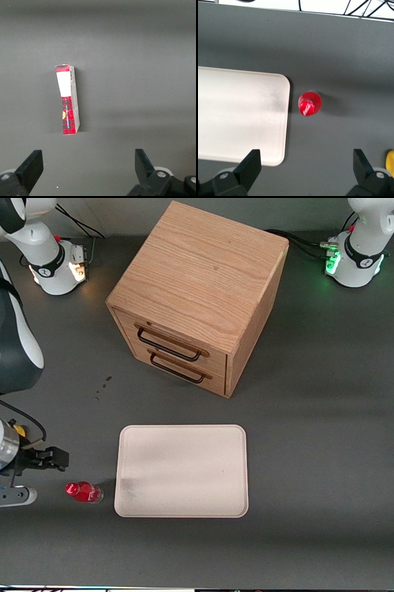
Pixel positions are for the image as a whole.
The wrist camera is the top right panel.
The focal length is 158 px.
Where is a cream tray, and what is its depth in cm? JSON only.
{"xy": [223, 110], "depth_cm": 45.6}
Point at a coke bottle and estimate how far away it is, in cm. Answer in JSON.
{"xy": [310, 104], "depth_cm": 27.3}
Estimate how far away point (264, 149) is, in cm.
46.3
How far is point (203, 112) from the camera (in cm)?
45.6
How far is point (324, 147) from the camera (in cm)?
46.5
